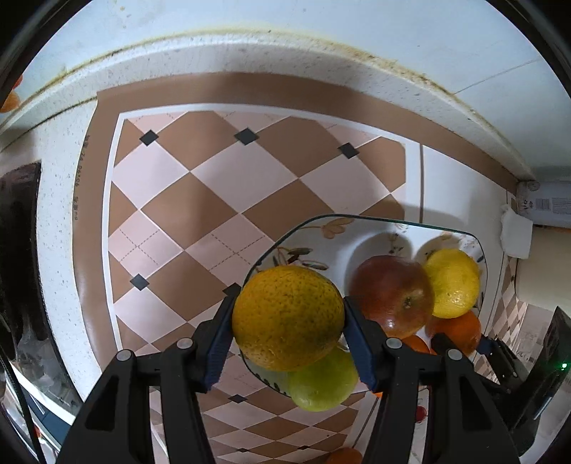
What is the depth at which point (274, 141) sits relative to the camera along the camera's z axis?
0.155 m

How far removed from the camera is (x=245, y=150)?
15.2cm

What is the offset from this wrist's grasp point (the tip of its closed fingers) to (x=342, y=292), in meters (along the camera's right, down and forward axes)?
(0.044, 0.005, 0.039)

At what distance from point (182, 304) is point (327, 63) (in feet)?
0.735

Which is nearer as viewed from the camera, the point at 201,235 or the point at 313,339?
the point at 313,339

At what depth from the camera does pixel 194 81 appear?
0.135 m

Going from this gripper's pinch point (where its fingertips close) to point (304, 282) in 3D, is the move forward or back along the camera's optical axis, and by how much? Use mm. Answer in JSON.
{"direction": "back", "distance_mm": 38}

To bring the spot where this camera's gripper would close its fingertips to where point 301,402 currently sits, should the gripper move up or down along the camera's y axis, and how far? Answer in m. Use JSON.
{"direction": "down", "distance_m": 0.078}

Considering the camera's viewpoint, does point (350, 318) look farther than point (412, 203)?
No

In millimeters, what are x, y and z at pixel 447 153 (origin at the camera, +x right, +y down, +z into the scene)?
(180, -102, 183)

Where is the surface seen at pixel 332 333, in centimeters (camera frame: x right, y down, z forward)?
(2.0, 4.0, 9.1)

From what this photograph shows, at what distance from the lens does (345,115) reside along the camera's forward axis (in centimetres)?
16.1

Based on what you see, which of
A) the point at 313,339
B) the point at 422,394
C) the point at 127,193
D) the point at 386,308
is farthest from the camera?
the point at 422,394

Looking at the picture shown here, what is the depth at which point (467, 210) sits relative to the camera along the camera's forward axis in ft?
0.641

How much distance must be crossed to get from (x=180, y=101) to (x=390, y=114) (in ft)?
0.623

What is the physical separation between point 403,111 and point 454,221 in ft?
0.432

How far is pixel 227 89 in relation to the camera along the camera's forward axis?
0.142 m

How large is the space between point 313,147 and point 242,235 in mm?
88

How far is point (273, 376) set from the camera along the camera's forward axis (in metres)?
0.150

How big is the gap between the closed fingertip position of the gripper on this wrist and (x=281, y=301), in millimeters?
46

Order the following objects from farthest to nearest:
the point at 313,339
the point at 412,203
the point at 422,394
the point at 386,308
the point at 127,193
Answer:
1. the point at 422,394
2. the point at 412,203
3. the point at 127,193
4. the point at 386,308
5. the point at 313,339

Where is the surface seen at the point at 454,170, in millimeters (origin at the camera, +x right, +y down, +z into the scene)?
(191, -84, 186)

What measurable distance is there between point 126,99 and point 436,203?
0.320 metres

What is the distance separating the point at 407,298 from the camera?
117 mm

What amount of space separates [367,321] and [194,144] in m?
0.165

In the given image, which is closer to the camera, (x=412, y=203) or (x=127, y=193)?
(x=127, y=193)

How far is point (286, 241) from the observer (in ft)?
0.450
